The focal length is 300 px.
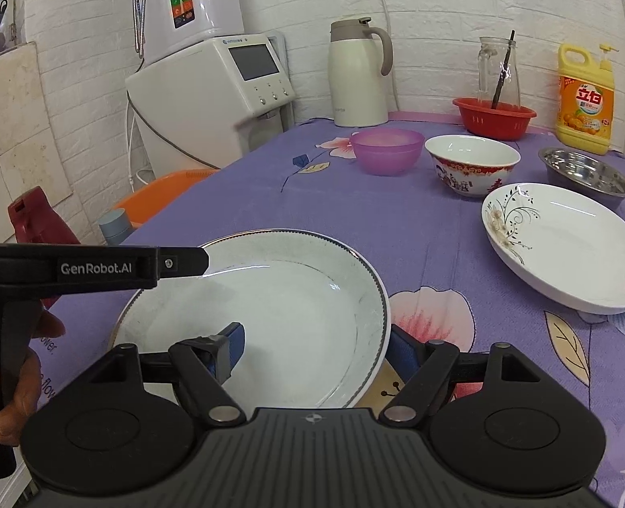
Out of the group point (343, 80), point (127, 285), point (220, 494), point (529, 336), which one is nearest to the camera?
point (220, 494)

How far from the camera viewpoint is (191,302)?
174 millimetres

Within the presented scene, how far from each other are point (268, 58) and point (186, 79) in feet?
0.715

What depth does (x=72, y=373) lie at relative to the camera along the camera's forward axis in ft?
0.550

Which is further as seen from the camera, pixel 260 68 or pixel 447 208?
pixel 260 68

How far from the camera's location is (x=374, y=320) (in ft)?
0.438

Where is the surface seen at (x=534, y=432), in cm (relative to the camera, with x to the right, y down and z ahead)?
(4.5, 3.6, 4.0)

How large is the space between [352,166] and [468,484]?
410 millimetres

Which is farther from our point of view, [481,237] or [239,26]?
[239,26]

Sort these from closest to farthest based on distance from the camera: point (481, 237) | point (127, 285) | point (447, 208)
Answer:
point (127, 285) → point (481, 237) → point (447, 208)

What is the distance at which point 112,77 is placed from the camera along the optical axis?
68.8 cm

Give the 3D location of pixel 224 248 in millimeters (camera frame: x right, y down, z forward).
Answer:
(-58, -3, 191)

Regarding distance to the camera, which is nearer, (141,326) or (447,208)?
(141,326)

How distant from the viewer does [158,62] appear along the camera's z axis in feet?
1.954

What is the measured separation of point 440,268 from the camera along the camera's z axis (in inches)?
8.47

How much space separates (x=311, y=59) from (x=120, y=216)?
61.6cm

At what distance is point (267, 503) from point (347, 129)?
2.136 feet

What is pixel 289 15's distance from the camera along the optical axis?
2.034 ft

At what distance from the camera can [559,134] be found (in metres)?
0.453

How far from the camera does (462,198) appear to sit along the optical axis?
0.295 m

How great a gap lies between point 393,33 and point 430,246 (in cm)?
62.7

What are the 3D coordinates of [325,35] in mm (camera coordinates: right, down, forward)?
(31, -569, 629)

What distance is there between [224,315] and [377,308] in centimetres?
8.8
